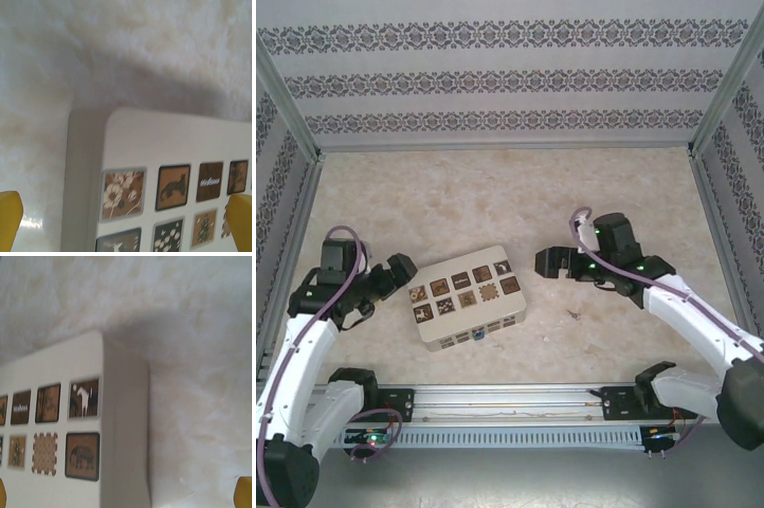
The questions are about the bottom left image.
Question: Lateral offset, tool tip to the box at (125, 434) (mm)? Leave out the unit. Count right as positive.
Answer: +5

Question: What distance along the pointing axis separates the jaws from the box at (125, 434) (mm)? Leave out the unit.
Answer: 109

